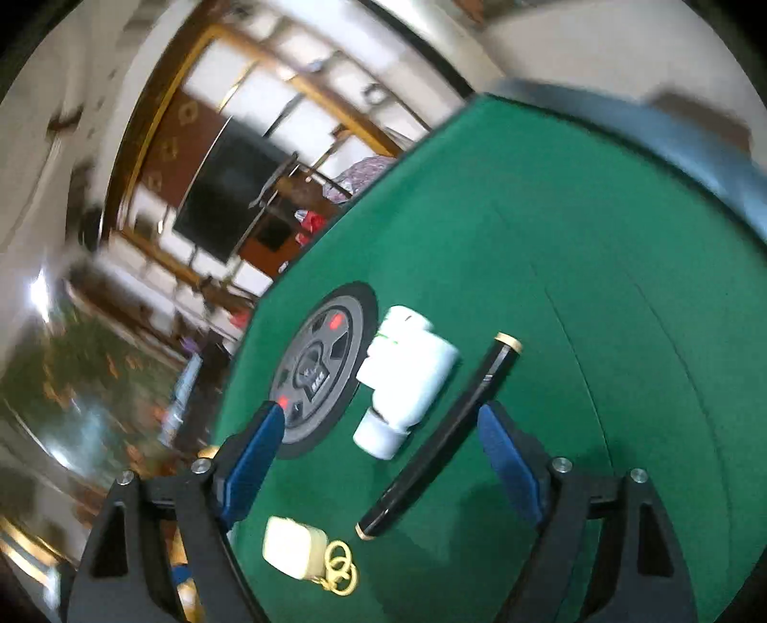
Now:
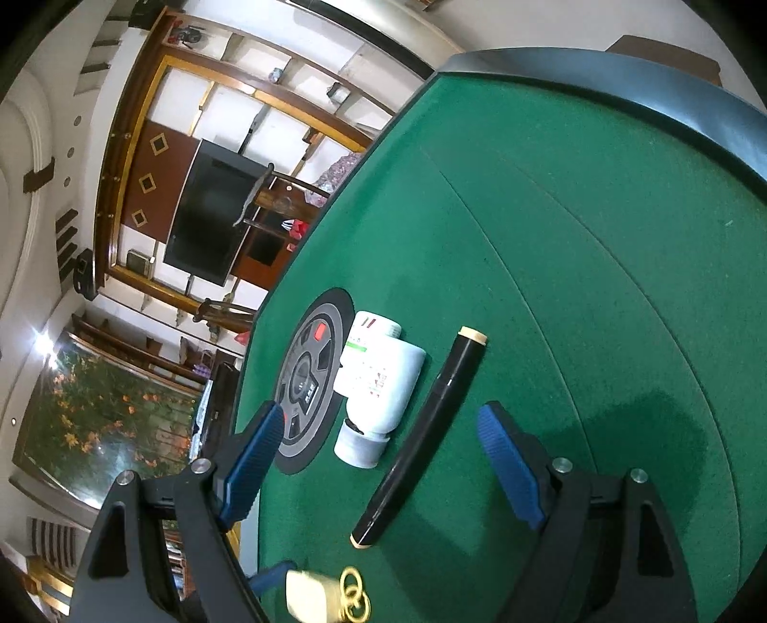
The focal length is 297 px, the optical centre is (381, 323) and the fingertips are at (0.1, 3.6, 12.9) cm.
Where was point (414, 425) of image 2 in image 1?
[440, 421]
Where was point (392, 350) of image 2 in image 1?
[429, 346]
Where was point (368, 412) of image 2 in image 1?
[395, 404]
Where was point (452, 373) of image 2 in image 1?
[486, 374]
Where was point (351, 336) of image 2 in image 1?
[383, 328]
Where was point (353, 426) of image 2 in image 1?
[378, 416]
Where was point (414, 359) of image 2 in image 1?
[448, 357]
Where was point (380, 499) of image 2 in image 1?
[396, 491]
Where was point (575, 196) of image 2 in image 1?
[610, 232]
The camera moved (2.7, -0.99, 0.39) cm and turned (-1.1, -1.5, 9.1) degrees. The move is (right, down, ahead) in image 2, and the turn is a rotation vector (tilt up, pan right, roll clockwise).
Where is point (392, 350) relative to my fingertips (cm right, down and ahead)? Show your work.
Same point in image 1: (429, 346)
Lens distortion: small
Without the rotation = (429, 346) rotated by (1.1, 1.5, -9.1) degrees = (440, 332)
Disparity in x = 440 − 392 = 48 px
Pixels from centre = 440 − 381 = 59 px
Depth = (focal length × move right − pixels from centre × move ahead) ÷ disparity = (297 × 2.7 − 59 × 0.39) ÷ 48 = (801.9 − 23.01) ÷ 48 = 778.89 ÷ 48 = 16.2 cm
Right of the camera = (x − centre x) × depth ÷ focal length = (392 − 381) × 16.2 ÷ 297 = 0.6 cm
Down from the camera = (y − centre y) × depth ÷ focal length = (350 − 323) × 16.2 ÷ 297 = 1.5 cm
From the fingertips = (right, down, depth) − fingertips = (0.6, 1.5, 16.2) − (0.1, 3.6, 12.9) = (0.5, -2.1, 3.3) cm
Would the fingertips close on that exact spot? no
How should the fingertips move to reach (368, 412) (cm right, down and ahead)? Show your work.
Same point in image 1: (395, 404)
Lens distortion: small
Without the rotation = (395, 404) rotated by (1.1, 1.5, -9.1) degrees = (415, 394)
Disparity in x = 415 − 368 = 47 px
Pixels from centre = 415 − 381 = 34 px
Depth = (focal length × move right − pixels from centre × move ahead) ÷ disparity = (297 × 2.7 − 34 × 0.39) ÷ 47 = (801.9 − 13.26) ÷ 47 = 788.64 ÷ 47 = 16.8 cm
Right of the camera ≈ -0.7 cm
Down from the camera ≈ 5.2 cm
From the fingertips = (right, down, depth) − fingertips = (-0.7, 5.2, 16.8) − (0.1, 3.6, 12.9) = (-0.8, 1.6, 3.9) cm
Would the fingertips close on that exact spot? no
